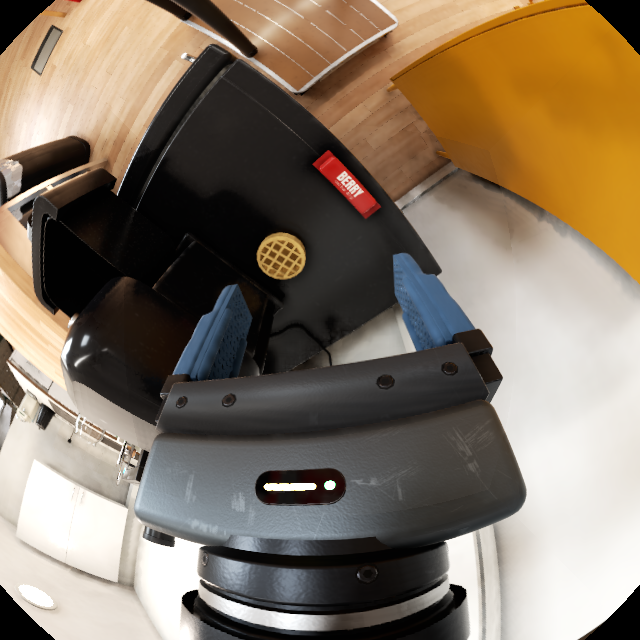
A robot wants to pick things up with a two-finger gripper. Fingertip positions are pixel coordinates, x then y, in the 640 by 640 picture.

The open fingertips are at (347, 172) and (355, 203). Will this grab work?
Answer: No

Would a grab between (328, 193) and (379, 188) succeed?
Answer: Yes

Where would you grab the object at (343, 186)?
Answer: [[335, 195], [361, 173]]

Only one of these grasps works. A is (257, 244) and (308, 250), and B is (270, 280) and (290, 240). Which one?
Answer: A

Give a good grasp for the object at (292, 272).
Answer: [[257, 247], [306, 261]]

